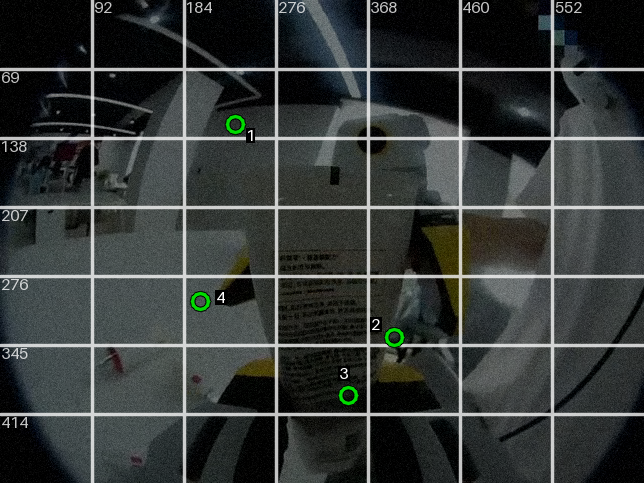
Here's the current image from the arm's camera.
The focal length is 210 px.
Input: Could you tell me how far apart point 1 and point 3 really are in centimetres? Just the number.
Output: 359.9
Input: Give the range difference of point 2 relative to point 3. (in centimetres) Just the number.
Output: 110.3
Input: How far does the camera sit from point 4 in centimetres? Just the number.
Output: 47.3
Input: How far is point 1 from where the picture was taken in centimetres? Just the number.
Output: 251.4
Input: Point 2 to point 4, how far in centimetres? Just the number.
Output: 106.1
